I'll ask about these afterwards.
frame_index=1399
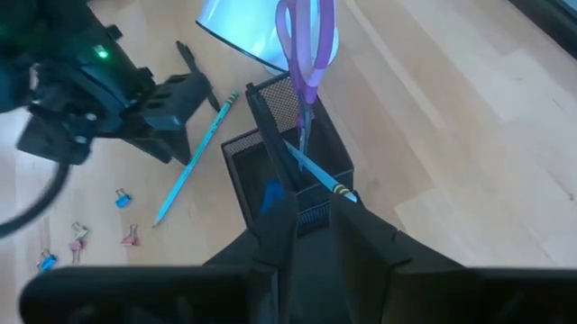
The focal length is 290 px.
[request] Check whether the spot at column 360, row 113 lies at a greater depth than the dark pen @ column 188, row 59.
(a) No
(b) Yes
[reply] a
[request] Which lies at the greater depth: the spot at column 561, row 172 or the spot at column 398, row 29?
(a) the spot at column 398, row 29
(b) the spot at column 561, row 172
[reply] a
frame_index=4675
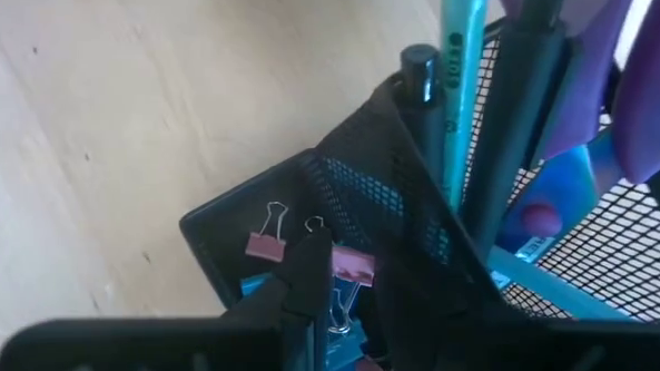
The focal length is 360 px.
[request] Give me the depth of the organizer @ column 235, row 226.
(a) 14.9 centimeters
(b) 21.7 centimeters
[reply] a
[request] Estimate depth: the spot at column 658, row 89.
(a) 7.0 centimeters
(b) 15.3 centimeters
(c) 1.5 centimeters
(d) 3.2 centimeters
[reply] a
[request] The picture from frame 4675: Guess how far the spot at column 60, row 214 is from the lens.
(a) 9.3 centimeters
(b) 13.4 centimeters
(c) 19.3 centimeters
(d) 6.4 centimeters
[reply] b
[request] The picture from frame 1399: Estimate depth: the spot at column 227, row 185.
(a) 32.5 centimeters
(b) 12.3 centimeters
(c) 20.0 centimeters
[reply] a
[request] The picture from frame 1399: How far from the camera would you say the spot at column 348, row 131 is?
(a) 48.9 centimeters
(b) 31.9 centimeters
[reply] b
